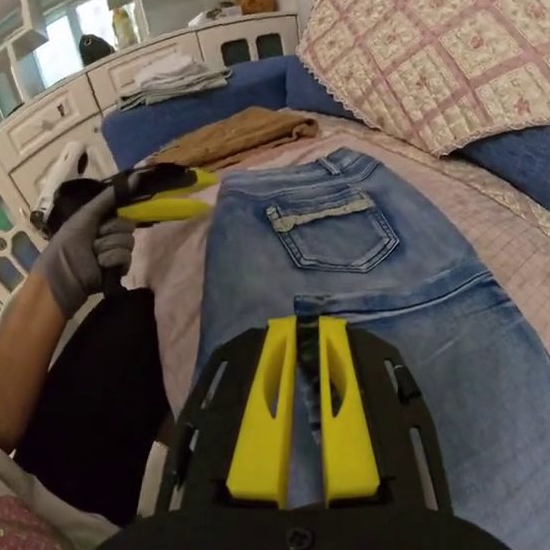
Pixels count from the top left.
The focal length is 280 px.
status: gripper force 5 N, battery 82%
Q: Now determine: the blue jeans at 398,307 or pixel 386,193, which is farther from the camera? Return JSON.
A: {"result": "pixel 386,193"}
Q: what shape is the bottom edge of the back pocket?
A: It comes down to a shallow point, like a wide V.
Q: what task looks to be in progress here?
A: folding clothes
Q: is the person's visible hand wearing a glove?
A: Yes, the hand on the left has a grey glove on.
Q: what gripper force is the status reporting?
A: 5 N
